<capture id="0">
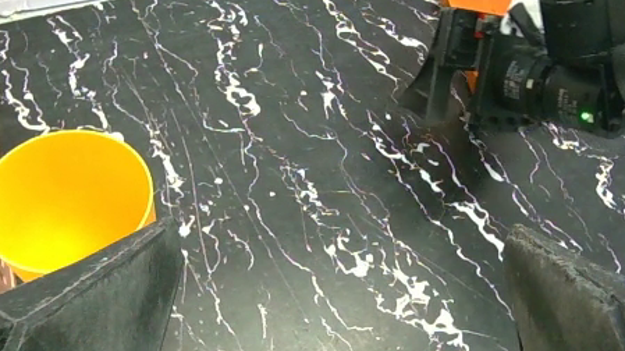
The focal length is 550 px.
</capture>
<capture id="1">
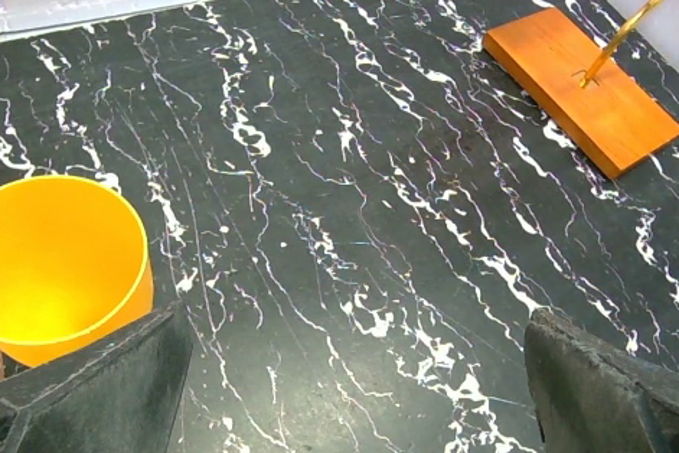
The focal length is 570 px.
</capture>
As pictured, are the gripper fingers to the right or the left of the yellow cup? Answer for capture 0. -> right
